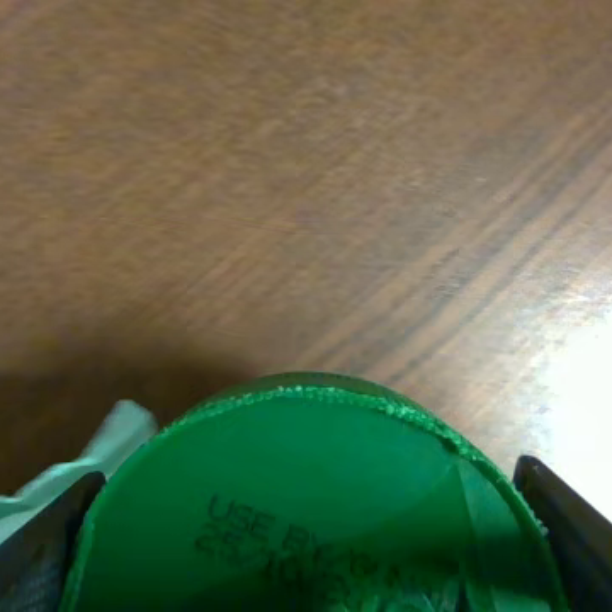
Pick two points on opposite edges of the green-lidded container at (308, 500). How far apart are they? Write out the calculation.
Actual size ~ 5.7 cm
Edge pixels: (101, 492), (515, 492)
Apparent size = 515 - 101 = 414 px
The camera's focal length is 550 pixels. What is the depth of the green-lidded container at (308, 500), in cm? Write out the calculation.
Distance = focal length * actual size / apparent size = 550 * 5.7 / 414 = 7.6 cm
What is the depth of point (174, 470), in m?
0.076
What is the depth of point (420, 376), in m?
0.190
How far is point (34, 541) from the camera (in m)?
0.069
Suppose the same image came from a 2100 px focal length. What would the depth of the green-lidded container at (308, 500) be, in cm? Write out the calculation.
Distance = focal length * actual size / apparent size = 2100 * 5.7 / 414 = 28.9 cm
